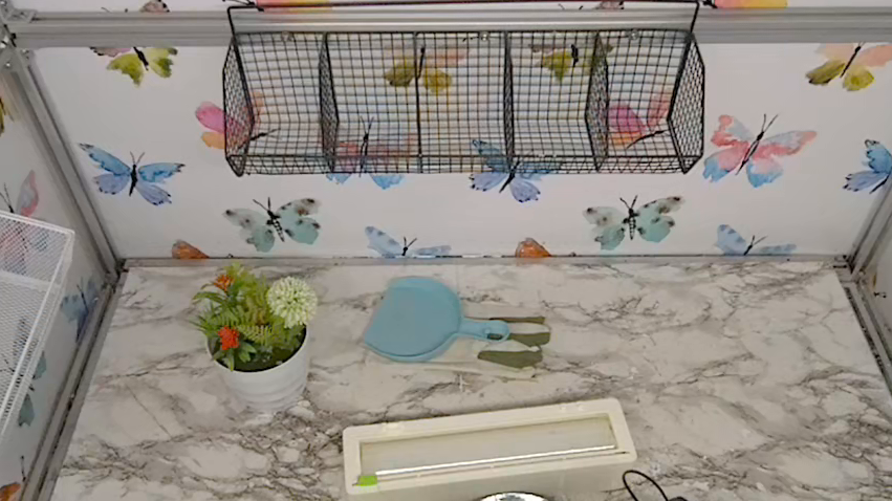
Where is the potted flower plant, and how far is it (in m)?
(256, 332), 0.904 m
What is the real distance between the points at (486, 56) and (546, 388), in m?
0.44
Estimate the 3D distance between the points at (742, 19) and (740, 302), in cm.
41.1
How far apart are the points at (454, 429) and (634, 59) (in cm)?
50.2
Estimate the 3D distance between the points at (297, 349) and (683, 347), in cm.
54.7
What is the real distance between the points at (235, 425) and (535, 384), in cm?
40.7
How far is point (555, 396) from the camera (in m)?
1.08
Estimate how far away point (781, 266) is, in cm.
123.4
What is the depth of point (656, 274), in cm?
122.3
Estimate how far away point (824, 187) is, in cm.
117.1
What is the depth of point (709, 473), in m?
1.00
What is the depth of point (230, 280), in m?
0.95
